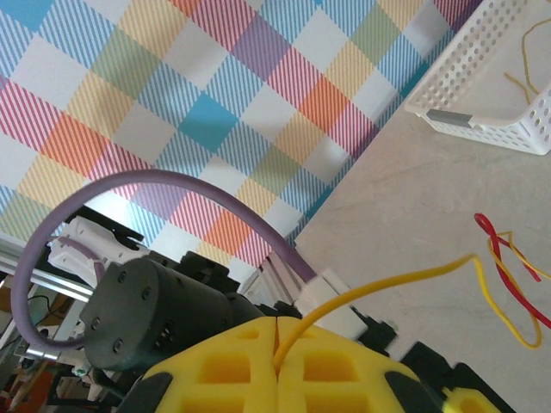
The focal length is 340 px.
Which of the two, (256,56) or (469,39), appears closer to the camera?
(469,39)

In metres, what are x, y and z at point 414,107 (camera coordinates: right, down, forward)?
(0.227, -0.158, 0.534)

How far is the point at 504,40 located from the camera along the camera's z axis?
0.551 meters

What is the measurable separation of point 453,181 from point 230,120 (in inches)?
16.35

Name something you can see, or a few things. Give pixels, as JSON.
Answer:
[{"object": "thin yellow cable", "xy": [387, 284]}, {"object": "red cable", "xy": [498, 258]}]

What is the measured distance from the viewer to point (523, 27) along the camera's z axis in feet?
1.776

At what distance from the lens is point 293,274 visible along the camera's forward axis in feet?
2.305

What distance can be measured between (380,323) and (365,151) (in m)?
0.637

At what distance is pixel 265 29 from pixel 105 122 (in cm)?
34.3

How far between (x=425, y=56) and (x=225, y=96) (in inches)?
17.97

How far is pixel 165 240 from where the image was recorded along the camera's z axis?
28.65 inches

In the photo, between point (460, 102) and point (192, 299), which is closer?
point (192, 299)

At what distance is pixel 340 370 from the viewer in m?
0.072

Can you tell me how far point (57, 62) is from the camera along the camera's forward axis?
56.3 centimetres

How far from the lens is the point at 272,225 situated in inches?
31.08

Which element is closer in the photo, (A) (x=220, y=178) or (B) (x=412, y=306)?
(B) (x=412, y=306)

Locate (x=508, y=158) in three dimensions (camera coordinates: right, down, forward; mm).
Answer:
(320, -66, 453)

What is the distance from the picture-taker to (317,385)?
60mm
